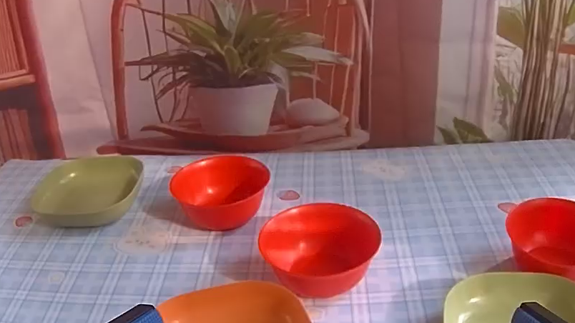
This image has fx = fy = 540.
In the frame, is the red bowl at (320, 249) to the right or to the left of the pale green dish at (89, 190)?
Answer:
Right
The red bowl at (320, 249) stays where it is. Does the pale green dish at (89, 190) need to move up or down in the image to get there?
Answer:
Down
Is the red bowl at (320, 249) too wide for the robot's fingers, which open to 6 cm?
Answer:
Yes
